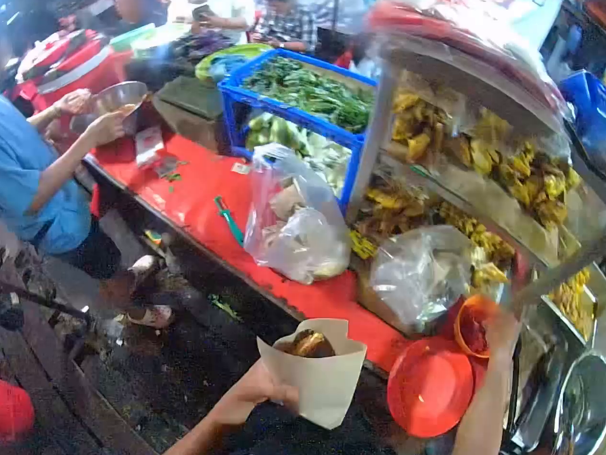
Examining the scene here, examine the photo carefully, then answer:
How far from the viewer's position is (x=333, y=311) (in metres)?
0.647

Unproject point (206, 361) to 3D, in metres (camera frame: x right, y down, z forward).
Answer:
(-0.518, 0.741, 1.446)

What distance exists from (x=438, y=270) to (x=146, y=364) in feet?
4.998

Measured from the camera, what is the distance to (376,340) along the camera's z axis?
591 mm

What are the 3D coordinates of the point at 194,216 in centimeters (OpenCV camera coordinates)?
(-28.9, -3.2, 75.0)

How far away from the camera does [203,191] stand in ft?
2.611

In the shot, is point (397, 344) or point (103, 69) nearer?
point (397, 344)

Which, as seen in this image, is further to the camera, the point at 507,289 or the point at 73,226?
the point at 73,226

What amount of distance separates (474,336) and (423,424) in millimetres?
239

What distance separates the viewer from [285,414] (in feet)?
1.277

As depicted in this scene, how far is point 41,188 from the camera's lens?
58.8cm

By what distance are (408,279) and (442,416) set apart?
0.332 m

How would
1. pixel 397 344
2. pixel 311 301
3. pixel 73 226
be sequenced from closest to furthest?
pixel 397 344 < pixel 311 301 < pixel 73 226

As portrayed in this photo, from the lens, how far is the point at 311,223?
0.540 m

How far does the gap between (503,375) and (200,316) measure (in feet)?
4.713

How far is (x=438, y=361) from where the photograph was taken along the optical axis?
0.577 meters

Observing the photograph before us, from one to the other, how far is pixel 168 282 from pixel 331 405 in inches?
55.10

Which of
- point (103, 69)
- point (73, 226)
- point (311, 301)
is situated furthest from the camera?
point (103, 69)

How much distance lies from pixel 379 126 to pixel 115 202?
1629 mm

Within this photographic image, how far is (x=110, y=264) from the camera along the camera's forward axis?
57.55 inches

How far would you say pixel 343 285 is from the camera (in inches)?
27.42

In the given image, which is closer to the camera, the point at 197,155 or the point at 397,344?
the point at 397,344

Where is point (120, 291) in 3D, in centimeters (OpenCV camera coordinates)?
(-104.3, 35.8, 143.3)
